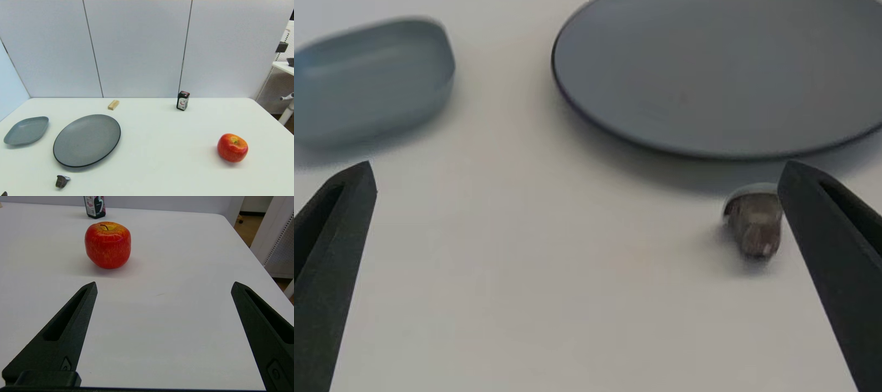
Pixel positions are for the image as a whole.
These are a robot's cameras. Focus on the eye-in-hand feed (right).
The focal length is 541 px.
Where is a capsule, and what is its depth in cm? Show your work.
Pixel: (753, 222)
Edge pixels: (745, 186), (765, 260)
Size in the image = sqrt((765 - 745)^2 + (260 - 186)^2) = 77 px
Actual size ≈ 3.5 cm
Depth = focal length * actual size / size in the image = 541 * 3.5 / 77 = 24.6 cm
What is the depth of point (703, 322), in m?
0.238
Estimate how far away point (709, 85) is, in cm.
34.3
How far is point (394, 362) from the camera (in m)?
0.245
